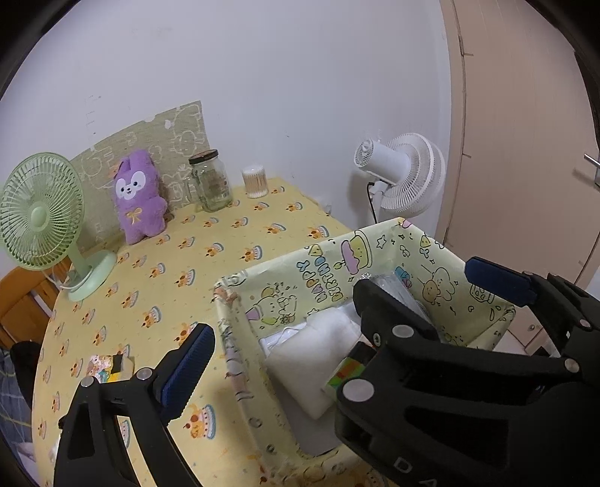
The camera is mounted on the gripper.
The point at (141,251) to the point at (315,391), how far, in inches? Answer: 19 inches
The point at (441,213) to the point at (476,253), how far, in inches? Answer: 12 inches
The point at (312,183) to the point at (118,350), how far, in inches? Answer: 27 inches
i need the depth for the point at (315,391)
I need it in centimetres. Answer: 17 centimetres
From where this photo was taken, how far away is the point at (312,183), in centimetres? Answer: 73 centimetres
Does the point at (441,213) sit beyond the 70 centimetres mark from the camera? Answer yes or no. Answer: yes
